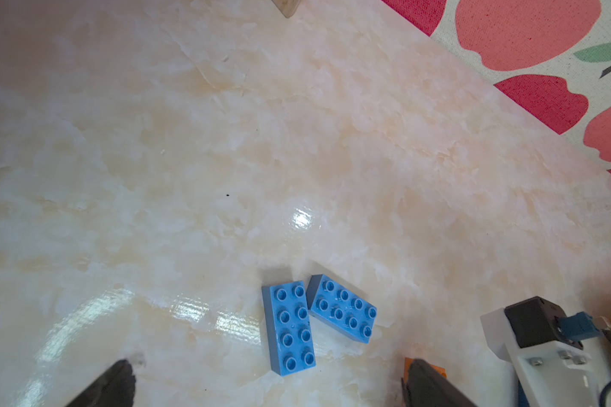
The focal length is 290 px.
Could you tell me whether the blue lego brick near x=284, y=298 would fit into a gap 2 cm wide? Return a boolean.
false
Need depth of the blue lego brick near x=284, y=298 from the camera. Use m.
0.233 m
